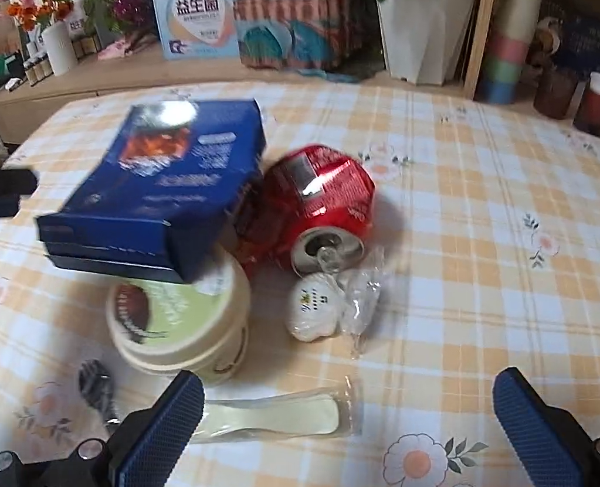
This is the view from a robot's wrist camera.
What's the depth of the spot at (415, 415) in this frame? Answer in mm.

194

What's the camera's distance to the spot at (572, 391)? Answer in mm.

185

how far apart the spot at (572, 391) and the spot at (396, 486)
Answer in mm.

144

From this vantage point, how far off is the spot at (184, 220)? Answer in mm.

182

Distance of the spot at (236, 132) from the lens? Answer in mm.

251

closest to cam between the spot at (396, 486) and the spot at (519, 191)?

spot at (396, 486)

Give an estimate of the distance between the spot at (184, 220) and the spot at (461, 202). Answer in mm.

253

